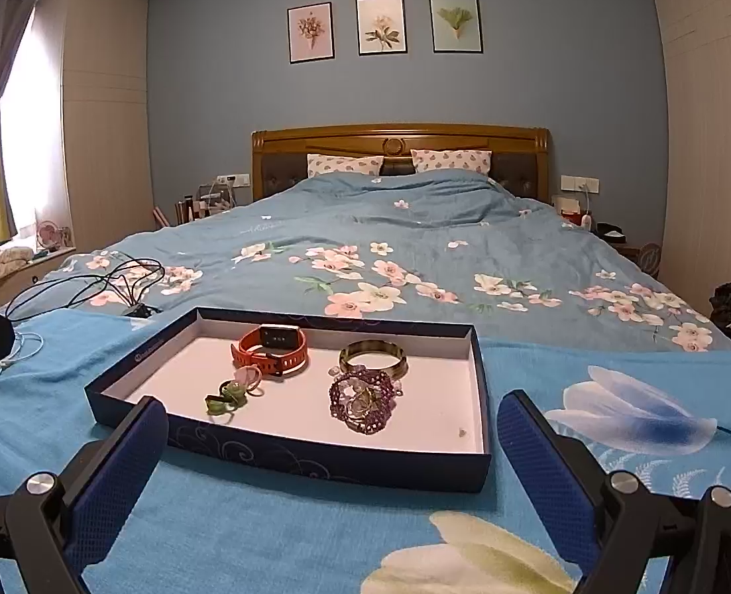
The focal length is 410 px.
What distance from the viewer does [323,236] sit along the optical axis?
1.04 m

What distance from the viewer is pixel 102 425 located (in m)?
0.27

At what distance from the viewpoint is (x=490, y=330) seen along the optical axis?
0.60 m

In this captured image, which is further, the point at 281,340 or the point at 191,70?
the point at 191,70

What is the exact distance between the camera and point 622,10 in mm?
1666

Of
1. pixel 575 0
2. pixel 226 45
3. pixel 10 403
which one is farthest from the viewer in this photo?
pixel 226 45

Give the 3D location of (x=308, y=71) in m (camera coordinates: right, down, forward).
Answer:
(-0.331, -1.402, 2.239)

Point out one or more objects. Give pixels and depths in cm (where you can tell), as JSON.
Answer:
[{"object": "dark blue tray", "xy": [302, 457], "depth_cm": 23.3}, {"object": "purple bead bracelet", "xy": [362, 401]}, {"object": "blanket", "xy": [395, 557], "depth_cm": 18.2}, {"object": "green-gold bangle", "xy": [373, 358]}, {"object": "orange watch", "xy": [272, 348]}]

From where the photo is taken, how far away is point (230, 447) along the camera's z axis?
24.2 centimetres

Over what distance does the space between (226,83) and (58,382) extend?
2628mm

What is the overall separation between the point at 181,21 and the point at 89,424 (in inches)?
121.71

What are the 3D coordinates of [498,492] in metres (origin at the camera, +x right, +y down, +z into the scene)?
(0.084, 0.120, 0.222)

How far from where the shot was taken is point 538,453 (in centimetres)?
8.6

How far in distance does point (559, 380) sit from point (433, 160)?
1.92 metres

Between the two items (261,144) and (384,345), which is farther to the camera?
(261,144)

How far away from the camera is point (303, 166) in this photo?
2.34 metres

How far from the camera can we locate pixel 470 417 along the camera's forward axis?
0.976 feet

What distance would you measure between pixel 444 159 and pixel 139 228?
219.6cm
